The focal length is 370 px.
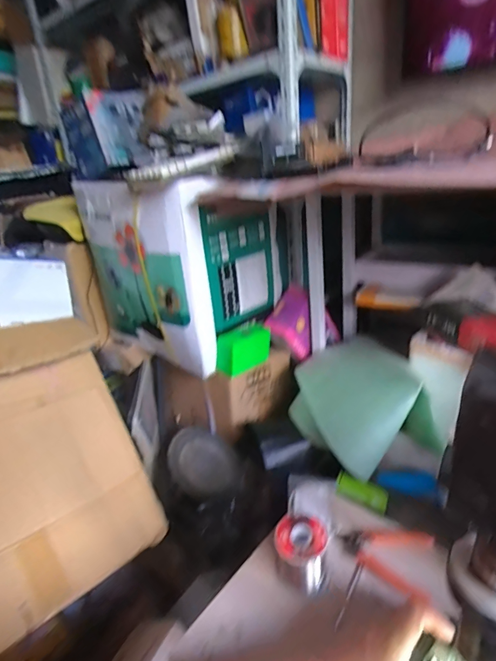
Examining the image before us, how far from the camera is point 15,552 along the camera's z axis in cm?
59.3

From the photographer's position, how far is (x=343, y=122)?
4.105ft

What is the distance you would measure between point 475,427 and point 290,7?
1.081 metres

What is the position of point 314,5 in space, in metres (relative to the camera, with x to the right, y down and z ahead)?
(0.180, -0.877, 1.006)

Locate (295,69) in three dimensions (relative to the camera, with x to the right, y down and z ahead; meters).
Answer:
(0.122, -0.673, 0.963)

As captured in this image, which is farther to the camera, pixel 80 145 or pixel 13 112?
pixel 13 112

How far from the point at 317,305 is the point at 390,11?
0.860 m

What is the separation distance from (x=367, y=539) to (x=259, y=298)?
674mm

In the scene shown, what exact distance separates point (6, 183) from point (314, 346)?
1226mm

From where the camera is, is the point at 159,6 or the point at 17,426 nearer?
the point at 17,426

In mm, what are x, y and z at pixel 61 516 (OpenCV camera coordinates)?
(-325, 324, 650)

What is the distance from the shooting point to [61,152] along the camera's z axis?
57.25 inches

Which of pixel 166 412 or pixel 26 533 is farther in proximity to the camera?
pixel 166 412

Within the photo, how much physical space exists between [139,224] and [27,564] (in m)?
0.672

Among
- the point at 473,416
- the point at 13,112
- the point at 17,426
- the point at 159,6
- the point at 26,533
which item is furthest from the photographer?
the point at 13,112

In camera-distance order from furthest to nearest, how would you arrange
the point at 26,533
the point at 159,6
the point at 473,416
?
1. the point at 159,6
2. the point at 26,533
3. the point at 473,416

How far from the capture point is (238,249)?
94.7 cm

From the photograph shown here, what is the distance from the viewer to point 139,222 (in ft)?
2.788

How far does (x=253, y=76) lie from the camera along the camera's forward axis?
1023 mm

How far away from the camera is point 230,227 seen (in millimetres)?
908

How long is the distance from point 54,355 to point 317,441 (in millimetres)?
599

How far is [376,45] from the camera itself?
3.697 ft

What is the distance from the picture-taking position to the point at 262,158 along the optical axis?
72.9cm
